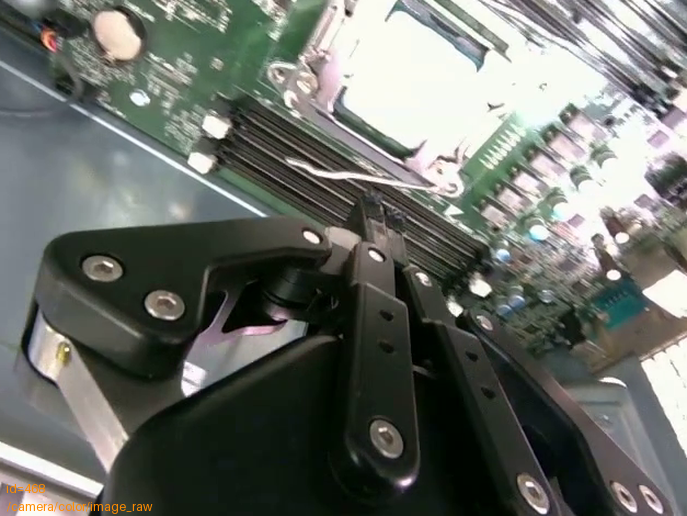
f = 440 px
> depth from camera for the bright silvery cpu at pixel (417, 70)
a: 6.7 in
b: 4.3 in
a
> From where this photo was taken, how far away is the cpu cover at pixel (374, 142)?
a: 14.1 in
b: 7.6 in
b
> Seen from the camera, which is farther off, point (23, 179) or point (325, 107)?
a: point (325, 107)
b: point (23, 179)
b
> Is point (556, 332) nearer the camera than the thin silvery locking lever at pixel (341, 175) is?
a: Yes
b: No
b
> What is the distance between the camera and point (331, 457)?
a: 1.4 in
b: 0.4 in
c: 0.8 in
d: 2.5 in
d
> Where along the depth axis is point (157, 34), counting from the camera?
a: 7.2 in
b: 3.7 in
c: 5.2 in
a
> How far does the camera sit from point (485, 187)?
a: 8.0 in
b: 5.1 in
a
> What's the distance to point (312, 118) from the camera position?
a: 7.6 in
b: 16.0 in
a
